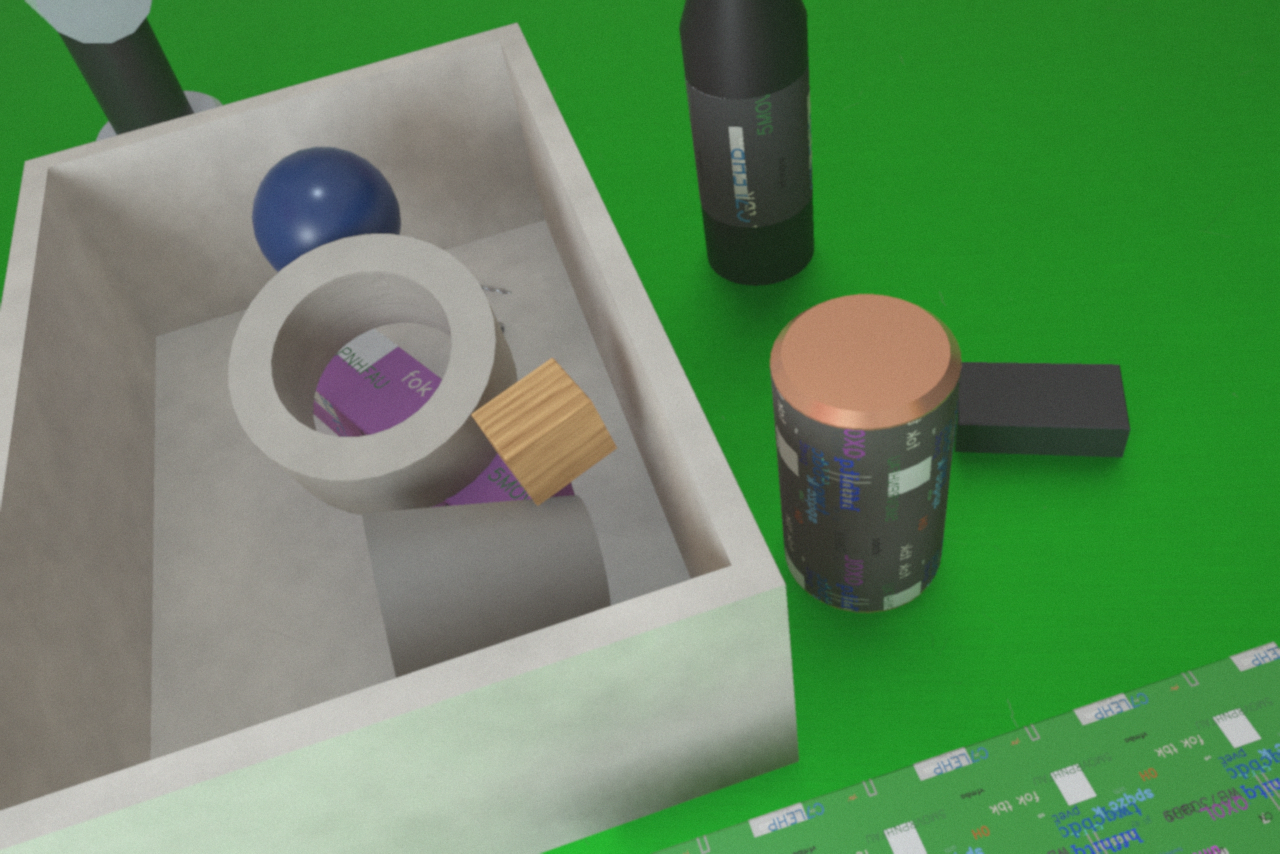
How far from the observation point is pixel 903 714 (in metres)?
0.42

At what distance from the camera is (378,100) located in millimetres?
580

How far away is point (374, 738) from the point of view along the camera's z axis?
324 millimetres

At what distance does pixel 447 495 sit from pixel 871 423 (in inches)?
7.68

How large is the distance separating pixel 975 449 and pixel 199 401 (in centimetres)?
40.2

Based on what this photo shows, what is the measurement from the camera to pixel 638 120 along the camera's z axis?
724 millimetres

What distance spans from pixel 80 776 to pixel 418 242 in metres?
0.24

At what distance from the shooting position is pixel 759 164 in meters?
0.54

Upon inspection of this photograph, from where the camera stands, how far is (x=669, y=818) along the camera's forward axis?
16.19 inches

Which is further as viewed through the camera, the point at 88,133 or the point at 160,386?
the point at 88,133

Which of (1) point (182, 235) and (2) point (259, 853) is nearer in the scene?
(2) point (259, 853)

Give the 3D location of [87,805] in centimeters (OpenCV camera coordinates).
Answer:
(-15.7, 10.7, 31.4)

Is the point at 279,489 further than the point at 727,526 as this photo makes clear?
Yes

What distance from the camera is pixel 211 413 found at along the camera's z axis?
1.935 feet

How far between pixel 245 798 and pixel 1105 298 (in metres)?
0.45

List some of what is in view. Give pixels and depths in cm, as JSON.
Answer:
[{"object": "box", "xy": [1042, 409], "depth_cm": 48.9}, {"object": "block", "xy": [545, 430], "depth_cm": 40.6}]

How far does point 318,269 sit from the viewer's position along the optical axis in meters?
0.47

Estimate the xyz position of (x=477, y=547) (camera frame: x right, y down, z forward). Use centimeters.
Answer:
(-5.9, 4.4, 40.5)
